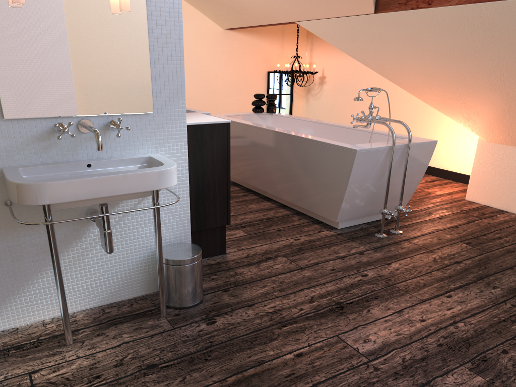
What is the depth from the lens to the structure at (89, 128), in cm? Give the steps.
Edges: (56, 130), (130, 127)
Actual span across the line of sight ≈ 30.1 cm
Span in pixels = √((130 − 56)² + (130 − 127)²) = 74 px
Focal length ≈ 450 px
Distance from the camera = focal length × actual span / span in pixels = 450 × 30.1 / 74 = 183.0 cm
